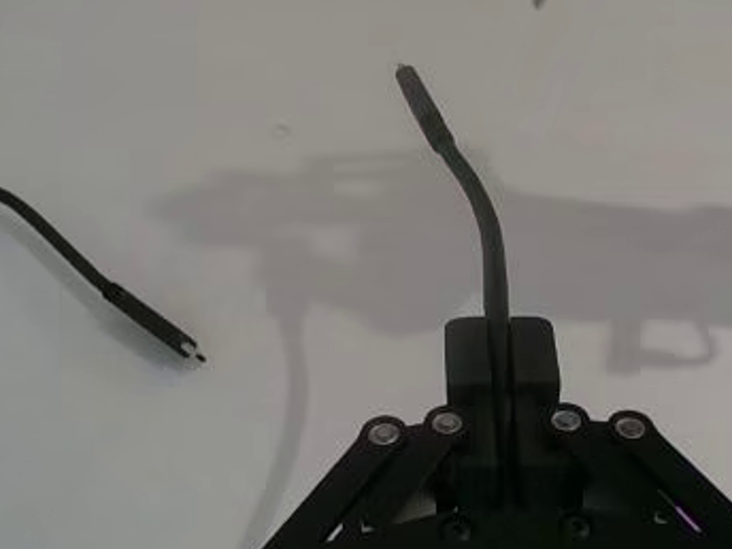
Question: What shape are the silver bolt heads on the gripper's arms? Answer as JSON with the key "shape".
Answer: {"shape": "round"}

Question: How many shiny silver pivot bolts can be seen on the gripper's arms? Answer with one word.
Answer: Four

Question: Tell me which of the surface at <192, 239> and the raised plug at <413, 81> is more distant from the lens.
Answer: raised plug at <413, 81>

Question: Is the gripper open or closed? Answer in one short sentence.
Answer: The gripper is closed.

